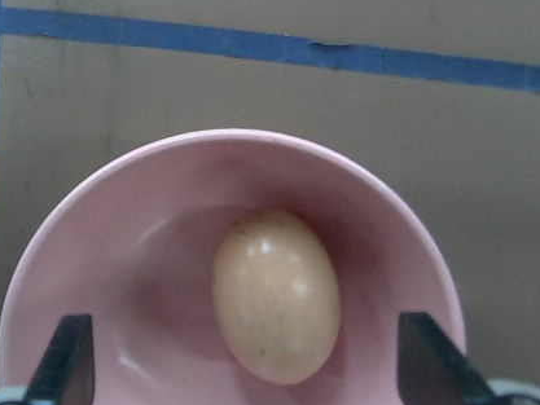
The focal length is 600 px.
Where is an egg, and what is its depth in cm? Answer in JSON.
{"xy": [277, 295], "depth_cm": 19.2}
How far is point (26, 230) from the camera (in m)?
0.227
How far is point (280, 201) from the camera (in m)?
0.209
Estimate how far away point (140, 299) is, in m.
0.219
